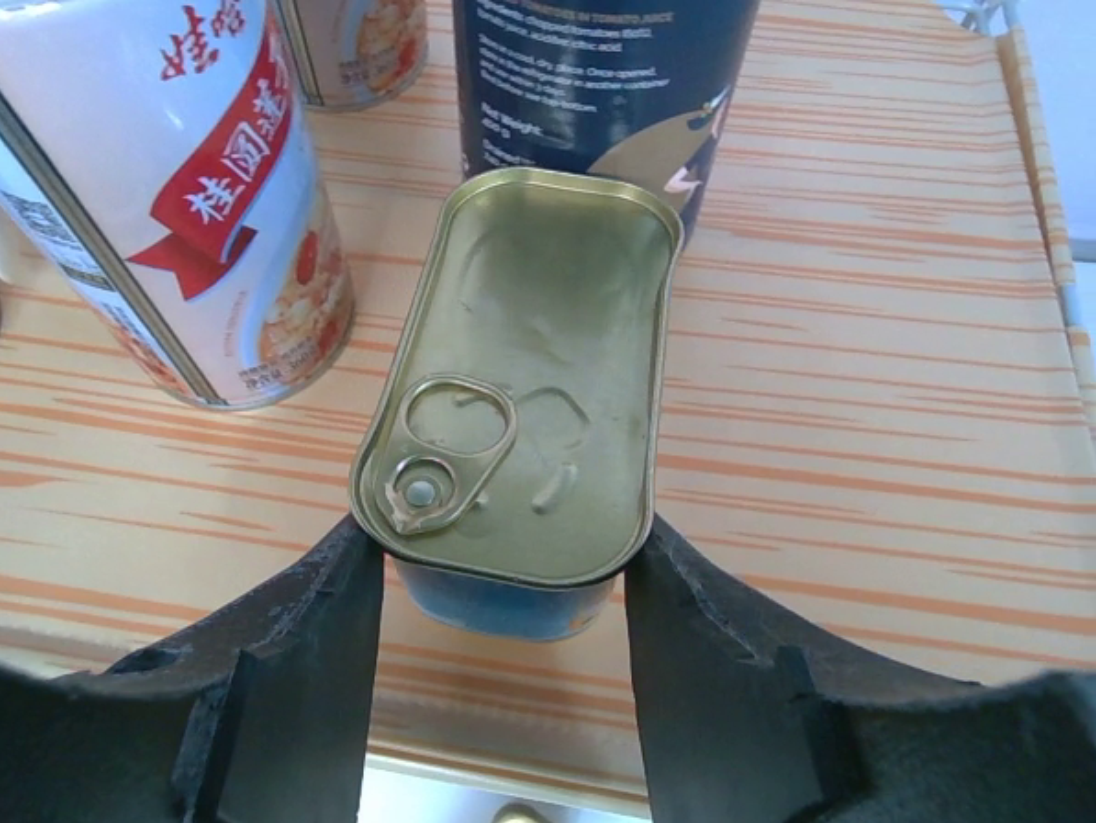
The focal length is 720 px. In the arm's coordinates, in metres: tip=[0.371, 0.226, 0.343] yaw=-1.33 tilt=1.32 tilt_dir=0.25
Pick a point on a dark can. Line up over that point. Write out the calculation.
Dark can: at (593, 87)
Where the gripper would land: (507, 521)
Gap right in the image ≈ 0.018 m
Gap up in the image ≈ 0.083 m
Image right, in the arm's axes = (cos(yaw), sin(yaw)) = (cos(-1.33), sin(-1.33)) = (0.238, -0.971)
Image up, in the arm's axes = (-sin(yaw), cos(yaw)) = (0.971, 0.238)
Move = gap right × image right + gap up × image up = 0.018 × (0.238, -0.971) + 0.083 × (0.971, 0.238) = (0.085, 0.002) m
Goal = tip + move = (0.371, 0.226) + (0.085, 0.002) = (0.456, 0.228) m
Length of the move = √(0.085² + 0.002²) = 0.085 m
Already lined up (within 0.02 m)? 0.085 ≥ 0.02, so no
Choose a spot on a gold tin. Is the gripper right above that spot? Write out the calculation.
Gold tin: at (503, 467)
Where the gripper would land: (507, 521)
Gap right in the image ≈ 0.000 m
Gap up in the image ≈ 0.004 m
Image right, in the arm's axes = (cos(yaw), sin(yaw)) = (cos(-1.33), sin(-1.33)) = (0.238, -0.971)
Image up, in the arm's axes = (-sin(yaw), cos(yaw)) = (0.971, 0.238)
Move = gap right × image right + gap up × image up = 0.000 × (0.238, -0.971) + 0.004 × (0.971, 0.238) = (0.004, 0.001) m
Goal = tip + move = (0.371, 0.226) + (0.004, 0.001) = (0.375, 0.227) m
Length of the move = √(0.004² + 0.001²) = 0.004 m
Lined up (within 0.02 m)? 0.004 < 0.02, so yes
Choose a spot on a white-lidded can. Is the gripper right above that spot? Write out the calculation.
White-lidded can: at (133, 129)
Where the gripper would land: (507, 521)
Gap right in the image ≈ -0.061 m
Gap up in the image ≈ 0.049 m
Image right, in the arm's axes = (cos(yaw), sin(yaw)) = (cos(-1.33), sin(-1.33)) = (0.238, -0.971)
Image up, in the arm's axes = (-sin(yaw), cos(yaw)) = (0.971, 0.238)
Move = gap right × image right + gap up × image up = -0.061 × (0.238, -0.971) + 0.049 × (0.971, 0.238) = (0.033, 0.071) m
Goal = tip + move = (0.371, 0.226) + (0.033, 0.071) = (0.404, 0.297) m
Length of the move = √(0.033² + 0.071²) = 0.078 m
Lined up (within 0.02 m)? 0.078 ≥ 0.02, so no
